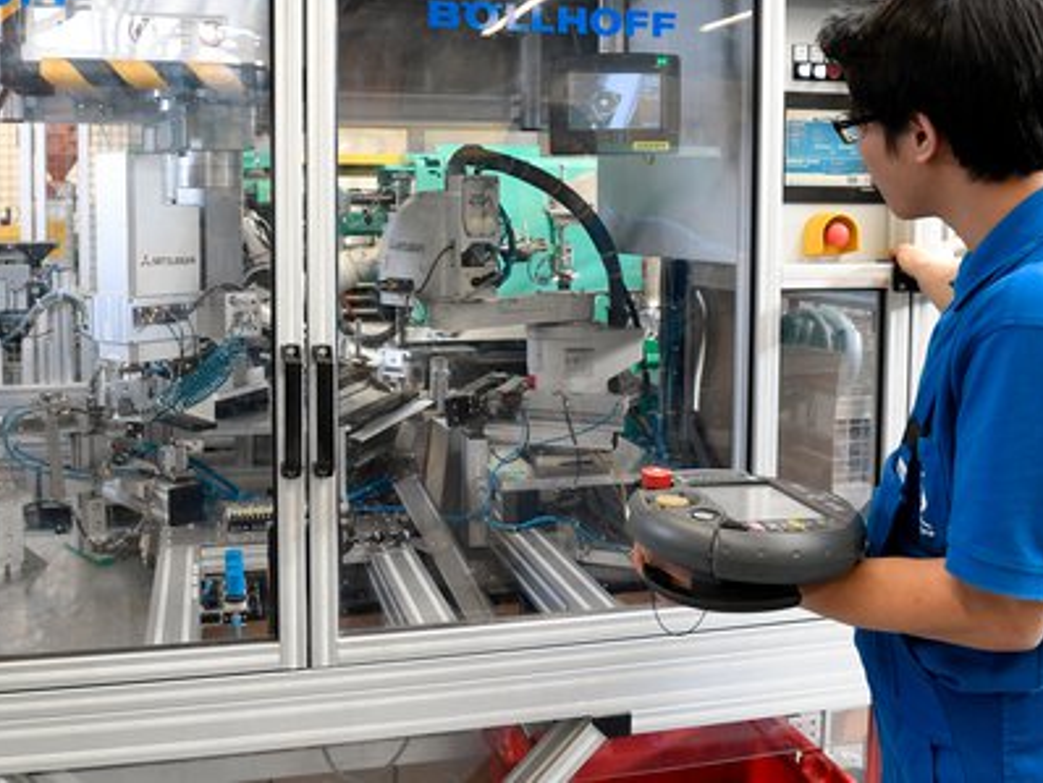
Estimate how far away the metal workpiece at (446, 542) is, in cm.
222.5
